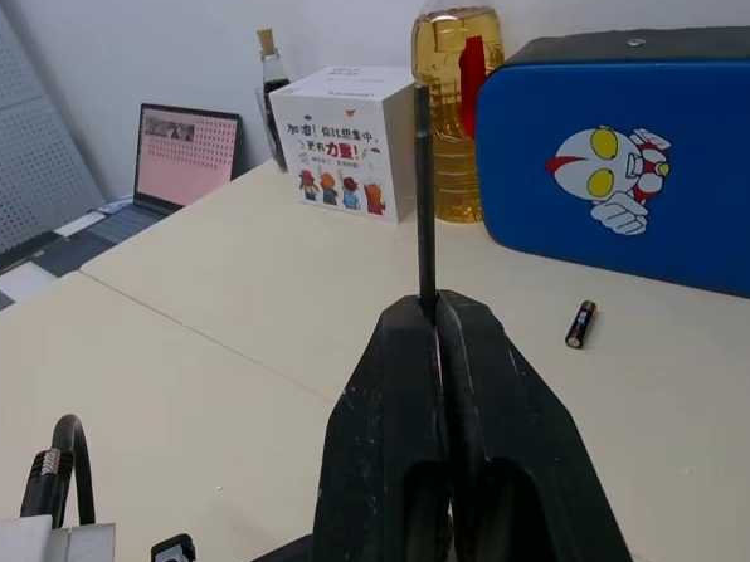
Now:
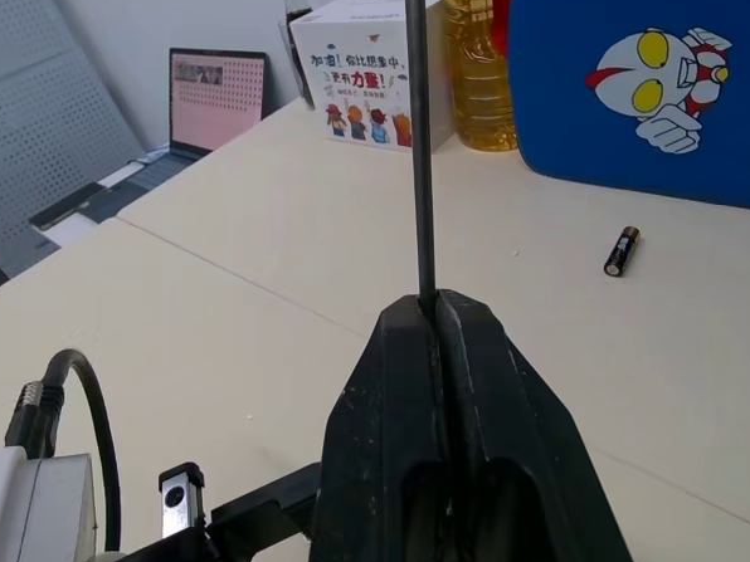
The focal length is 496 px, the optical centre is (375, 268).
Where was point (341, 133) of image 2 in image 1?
[313, 198]
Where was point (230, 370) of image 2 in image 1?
[198, 436]
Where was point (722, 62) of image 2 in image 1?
[664, 159]
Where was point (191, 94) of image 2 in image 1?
[161, 149]
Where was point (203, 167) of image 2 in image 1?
[172, 224]
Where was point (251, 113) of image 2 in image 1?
[221, 171]
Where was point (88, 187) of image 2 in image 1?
[44, 236]
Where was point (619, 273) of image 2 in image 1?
[580, 345]
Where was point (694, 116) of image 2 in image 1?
[641, 203]
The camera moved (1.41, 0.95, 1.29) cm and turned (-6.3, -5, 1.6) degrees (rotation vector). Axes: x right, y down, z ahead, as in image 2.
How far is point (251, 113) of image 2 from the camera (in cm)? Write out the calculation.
In image 1: (221, 171)
Lens distortion: small
Without the rotation = (221, 171) rotated by (6.3, 5, -1.6) degrees = (260, 120)
Parallax in x = 260 − 251 = 9 px, too small to triangulate
Estimated depth ≈ 91.9 cm
